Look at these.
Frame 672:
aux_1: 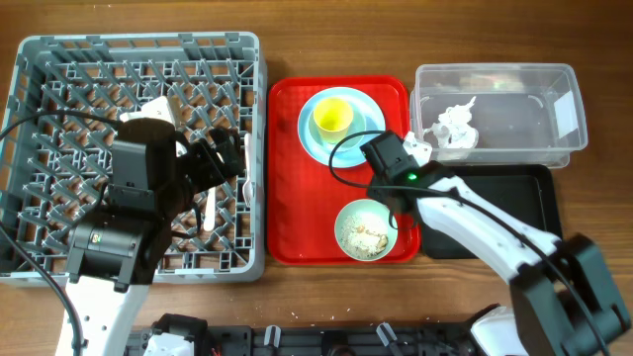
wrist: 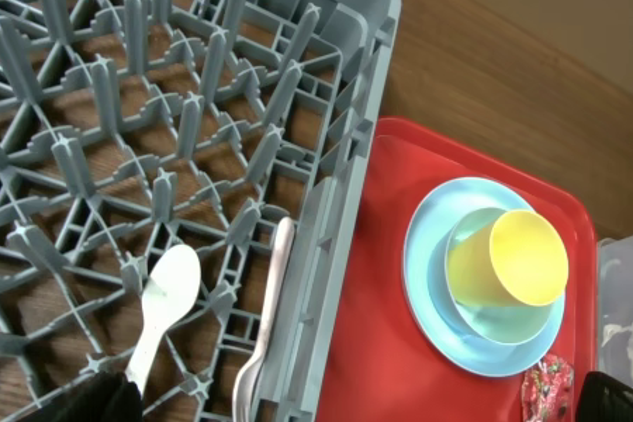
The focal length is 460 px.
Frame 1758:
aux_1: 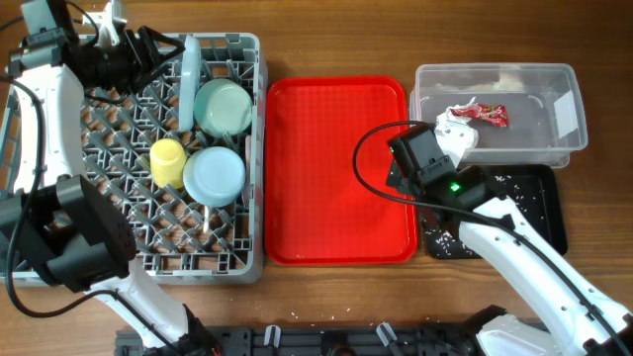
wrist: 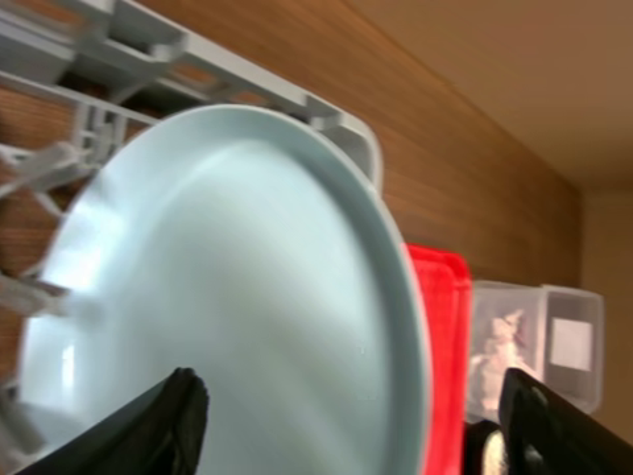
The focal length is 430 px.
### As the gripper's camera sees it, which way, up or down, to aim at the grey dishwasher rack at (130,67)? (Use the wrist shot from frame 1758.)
Looks like up.

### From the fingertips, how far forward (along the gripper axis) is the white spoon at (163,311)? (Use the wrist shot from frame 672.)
Around 16.4cm forward.

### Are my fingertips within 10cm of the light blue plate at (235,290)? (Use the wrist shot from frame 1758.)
yes

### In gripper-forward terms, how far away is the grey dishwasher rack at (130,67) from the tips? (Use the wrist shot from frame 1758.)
13.6cm more.

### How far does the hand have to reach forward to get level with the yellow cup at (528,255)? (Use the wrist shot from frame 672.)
Looks like 23.5cm.

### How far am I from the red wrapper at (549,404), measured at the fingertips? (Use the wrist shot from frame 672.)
That's about 40.1cm.

